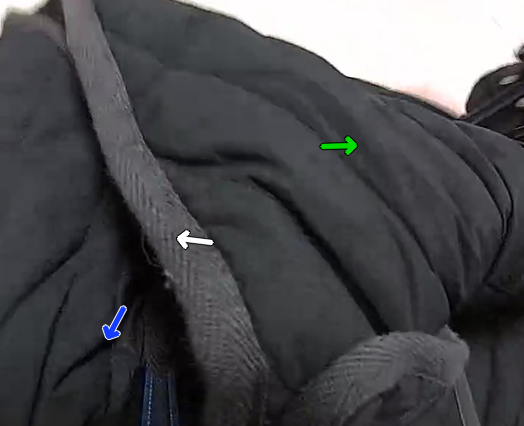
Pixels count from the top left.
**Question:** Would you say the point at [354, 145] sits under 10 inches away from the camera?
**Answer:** Yes

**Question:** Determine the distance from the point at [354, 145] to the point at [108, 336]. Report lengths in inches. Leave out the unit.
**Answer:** 4

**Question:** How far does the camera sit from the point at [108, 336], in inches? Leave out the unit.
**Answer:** 5

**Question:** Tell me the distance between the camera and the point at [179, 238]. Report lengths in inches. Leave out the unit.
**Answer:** 4

